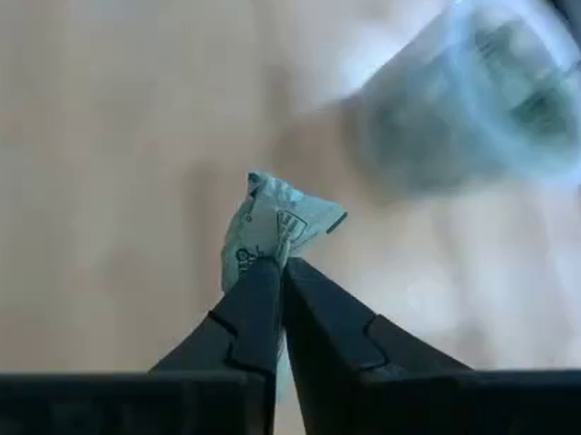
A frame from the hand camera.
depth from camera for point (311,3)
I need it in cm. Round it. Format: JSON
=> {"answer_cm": 27}
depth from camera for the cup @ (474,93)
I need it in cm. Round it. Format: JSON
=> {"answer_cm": 19}
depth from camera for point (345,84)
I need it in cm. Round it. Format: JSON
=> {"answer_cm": 27}
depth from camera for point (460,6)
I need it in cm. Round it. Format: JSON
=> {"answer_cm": 21}
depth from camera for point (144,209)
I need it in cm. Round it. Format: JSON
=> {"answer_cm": 18}
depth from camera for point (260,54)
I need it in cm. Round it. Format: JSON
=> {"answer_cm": 24}
